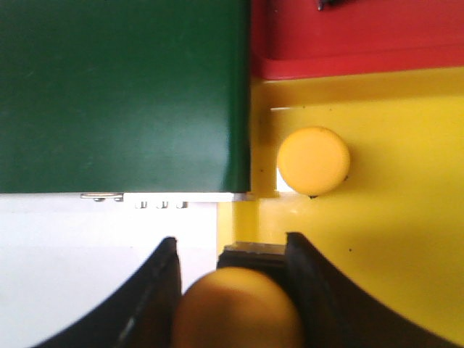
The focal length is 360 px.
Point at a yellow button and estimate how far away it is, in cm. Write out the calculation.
Location: (313, 157)
Edges: (282, 176), (345, 145)
Apparent span = √((345 - 282)² + (176 - 145)²) = 70 px
Physical span ≈ 3.7 cm
Distance from the camera = focal length × physical span / apparent span = 360 × 3.7 / 70 = 19.0 cm
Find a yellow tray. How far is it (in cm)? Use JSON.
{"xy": [388, 228], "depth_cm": 25.0}
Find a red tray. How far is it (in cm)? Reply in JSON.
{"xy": [357, 36], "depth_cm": 26.1}
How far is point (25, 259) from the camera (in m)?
0.322
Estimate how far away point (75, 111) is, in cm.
23.7
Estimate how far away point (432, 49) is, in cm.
22.2
